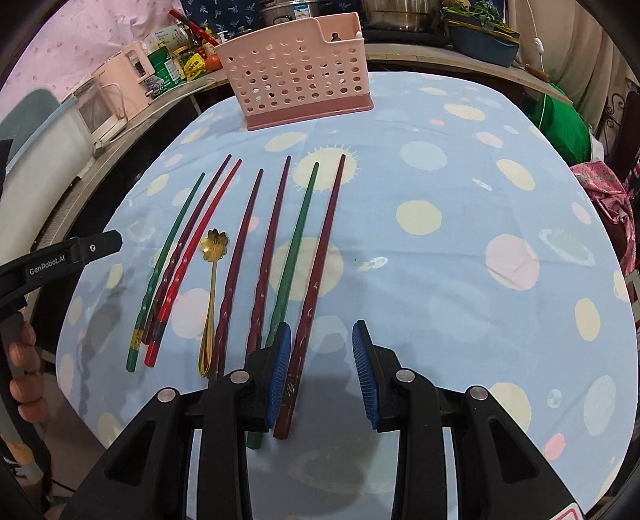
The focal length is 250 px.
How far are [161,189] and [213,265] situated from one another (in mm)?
198

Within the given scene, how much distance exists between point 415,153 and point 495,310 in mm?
164

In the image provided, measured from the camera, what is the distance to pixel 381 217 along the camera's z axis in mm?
181

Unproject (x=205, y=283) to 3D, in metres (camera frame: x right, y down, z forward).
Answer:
(-0.093, 0.012, 0.183)

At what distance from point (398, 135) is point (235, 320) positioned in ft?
0.793

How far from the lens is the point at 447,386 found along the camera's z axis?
0.113 m

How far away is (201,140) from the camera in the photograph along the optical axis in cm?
34.2

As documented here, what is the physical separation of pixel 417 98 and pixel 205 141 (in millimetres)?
343

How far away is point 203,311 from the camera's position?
17.0 cm

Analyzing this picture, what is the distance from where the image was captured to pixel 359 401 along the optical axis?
0.120 meters

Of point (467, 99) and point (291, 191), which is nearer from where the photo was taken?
point (291, 191)

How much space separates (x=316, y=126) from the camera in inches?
10.74

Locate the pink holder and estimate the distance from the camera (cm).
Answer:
(298,66), 22.9 cm

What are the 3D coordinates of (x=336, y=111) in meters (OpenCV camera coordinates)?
(0.020, -0.212, 0.285)

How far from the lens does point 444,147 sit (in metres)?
0.211

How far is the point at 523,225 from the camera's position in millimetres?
150

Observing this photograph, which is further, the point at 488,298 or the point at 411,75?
the point at 411,75

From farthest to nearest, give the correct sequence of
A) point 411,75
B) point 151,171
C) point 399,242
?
point 411,75
point 151,171
point 399,242
